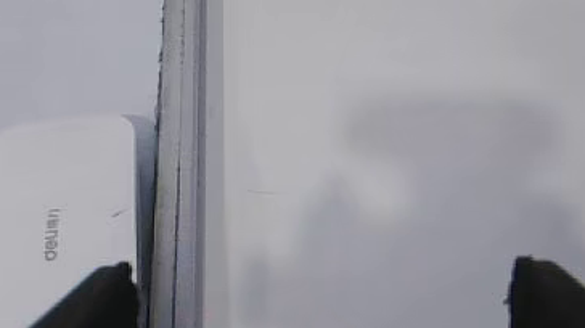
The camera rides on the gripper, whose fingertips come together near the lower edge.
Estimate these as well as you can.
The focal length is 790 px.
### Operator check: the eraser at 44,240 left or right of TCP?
Left!

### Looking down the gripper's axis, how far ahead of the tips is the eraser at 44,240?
15.5 cm in the pointing direction.

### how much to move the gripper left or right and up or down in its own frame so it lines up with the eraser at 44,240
It's 9.9 cm left and 7.9 cm down.

